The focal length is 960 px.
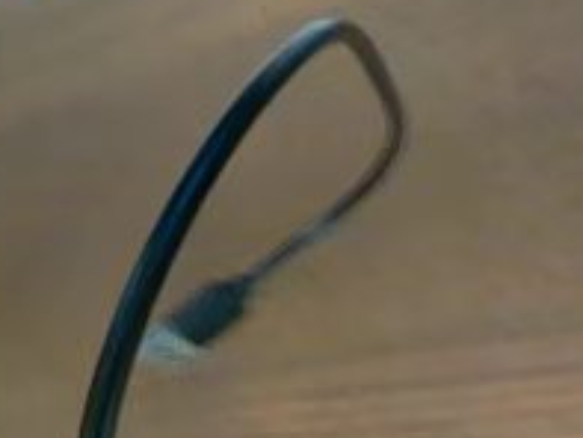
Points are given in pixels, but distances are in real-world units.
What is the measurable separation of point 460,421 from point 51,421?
0.823ft

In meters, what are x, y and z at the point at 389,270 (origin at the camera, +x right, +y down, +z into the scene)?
(0.051, 0.028, 0.550)

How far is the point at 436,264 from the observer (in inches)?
21.33

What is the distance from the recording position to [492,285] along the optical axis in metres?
0.527

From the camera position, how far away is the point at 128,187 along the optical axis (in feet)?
2.097

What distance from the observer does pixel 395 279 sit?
1.796 ft

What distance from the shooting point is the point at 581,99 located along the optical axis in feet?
1.787

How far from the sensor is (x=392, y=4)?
0.611m

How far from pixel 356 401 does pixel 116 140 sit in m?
0.249

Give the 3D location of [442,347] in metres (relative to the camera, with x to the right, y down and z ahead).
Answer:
(0.075, 0.067, 0.525)

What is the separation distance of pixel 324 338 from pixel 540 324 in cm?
11.1

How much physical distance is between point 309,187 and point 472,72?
0.367ft

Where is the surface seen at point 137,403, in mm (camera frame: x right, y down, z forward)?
(-94, 112, 579)

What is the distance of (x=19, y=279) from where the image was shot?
0.649 m

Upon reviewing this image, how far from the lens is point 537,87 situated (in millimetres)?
558

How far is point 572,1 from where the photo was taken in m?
0.567
